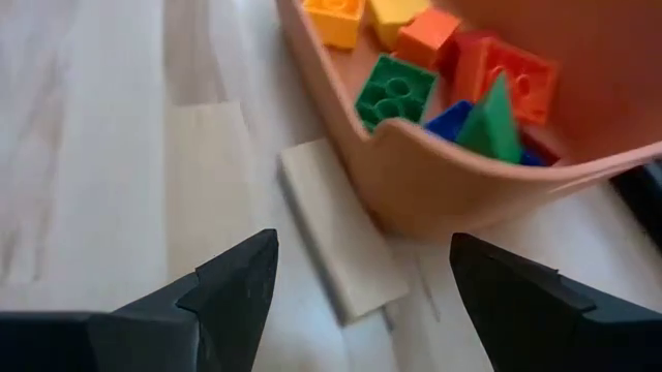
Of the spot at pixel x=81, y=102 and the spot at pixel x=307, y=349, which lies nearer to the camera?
the spot at pixel x=307, y=349
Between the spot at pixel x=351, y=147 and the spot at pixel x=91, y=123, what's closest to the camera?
the spot at pixel x=351, y=147
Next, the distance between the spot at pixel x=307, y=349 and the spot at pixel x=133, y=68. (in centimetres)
16.7 cm
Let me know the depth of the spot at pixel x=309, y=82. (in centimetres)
17.2 cm
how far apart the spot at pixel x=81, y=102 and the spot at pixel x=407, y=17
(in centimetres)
17.7 cm
